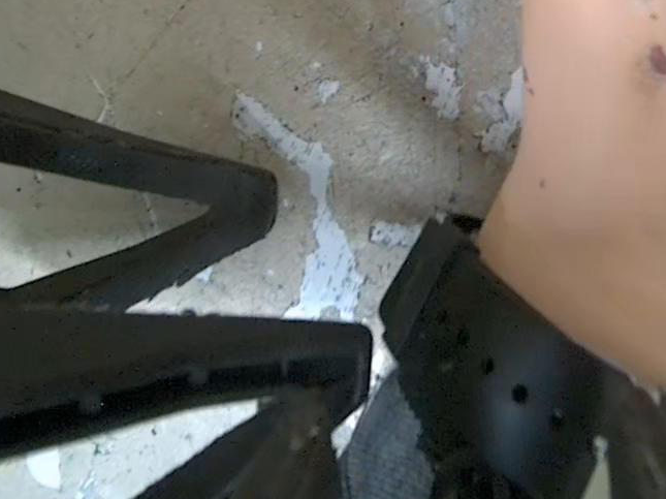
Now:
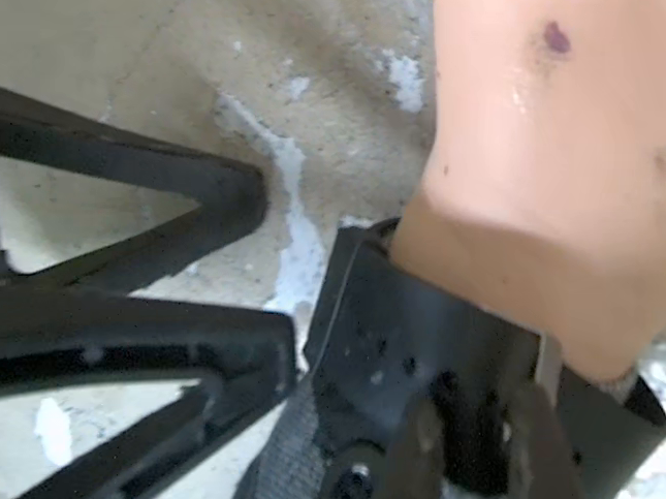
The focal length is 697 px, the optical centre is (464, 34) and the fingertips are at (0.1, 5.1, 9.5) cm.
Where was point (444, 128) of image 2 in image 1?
[536, 143]
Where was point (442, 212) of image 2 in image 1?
[536, 225]
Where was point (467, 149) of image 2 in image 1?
[565, 164]
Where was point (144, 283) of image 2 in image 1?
[150, 293]
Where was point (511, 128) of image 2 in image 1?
[614, 145]
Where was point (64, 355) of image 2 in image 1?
[173, 382]
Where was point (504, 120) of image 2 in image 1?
[607, 137]
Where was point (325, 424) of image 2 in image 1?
[427, 430]
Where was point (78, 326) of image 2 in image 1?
[189, 351]
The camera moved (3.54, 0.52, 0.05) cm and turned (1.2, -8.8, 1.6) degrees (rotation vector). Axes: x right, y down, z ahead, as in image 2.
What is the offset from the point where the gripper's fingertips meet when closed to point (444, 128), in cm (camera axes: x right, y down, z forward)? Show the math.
Same point in image 1: (536, 143)
Lens distortion: small
Without the rotation = (536, 143) rotated by (-1.2, 8.8, -1.6) degrees = (651, 158)
Shift in x = 651 - 444 = 207 px
Pixels from centre = 651 - 464 = 187 px
Depth = (focal length × move right - pixels from centre × move ahead) / shift = (697 × 3.54 - 187 × 0.05) / 207 = (2467.38 - 9.35) / 207 = 2458.03 / 207 = 11.9 cm
Right of the camera = (x - centre x) × depth / focal length = (444 - 464) × 11.9 / 697 = -0.3 cm
Down from the camera = (y - centre y) × depth / focal length = (128 - 34) × 11.9 / 697 = 1.6 cm
Offset = (right, down, depth) - fingertips = (-0.3, 1.6, 11.9) - (0.1, 5.1, 9.5) = (-0.4, -3.5, 2.4) cm
Between the fingers? no
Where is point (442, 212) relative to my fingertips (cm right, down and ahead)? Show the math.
Same point in image 1: (536, 225)
Lens distortion: small
Without the rotation = (536, 225) rotated by (-1.2, 8.8, -1.6) degrees = (653, 243)
Shift in x = 653 - 442 = 211 px
Pixels from centre = 653 - 464 = 189 px
Depth = (focal length × move right - pixels from centre × move ahead) / shift = (697 × 3.54 - 189 × 0.05) / 211 = (2467.38 - 9.45) / 211 = 2457.93 / 211 = 11.6 cm
Right of the camera ≈ -0.4 cm
Down from the camera ≈ 2.8 cm
Offset = (right, down, depth) - fingertips = (-0.4, 2.8, 11.6) - (0.1, 5.1, 9.5) = (-0.5, -2.3, 2.1) cm
Between the fingers? no
